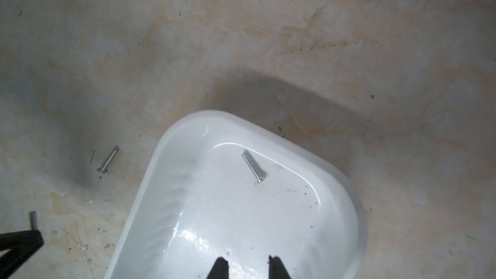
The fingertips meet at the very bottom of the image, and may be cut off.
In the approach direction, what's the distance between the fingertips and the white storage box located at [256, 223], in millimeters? approx. 86 millimeters
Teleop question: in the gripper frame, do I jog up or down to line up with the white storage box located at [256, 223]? down
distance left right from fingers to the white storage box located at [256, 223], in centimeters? right: 1.9 centimeters
